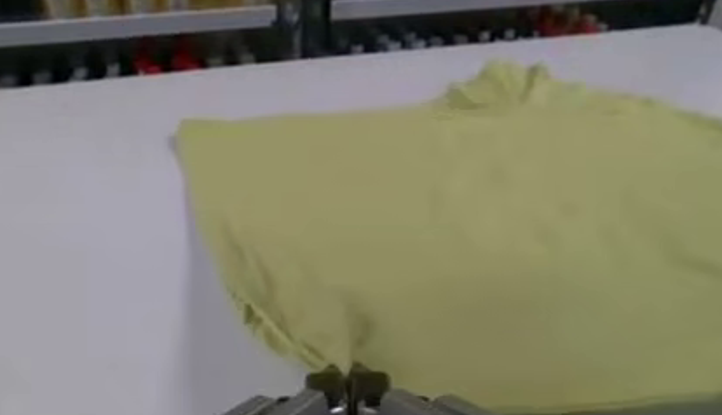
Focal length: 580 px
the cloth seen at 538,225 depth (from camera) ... 43 cm
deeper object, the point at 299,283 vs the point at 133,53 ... the point at 133,53
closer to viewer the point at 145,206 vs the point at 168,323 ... the point at 168,323
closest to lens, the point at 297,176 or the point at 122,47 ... the point at 297,176
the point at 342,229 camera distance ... 42 cm
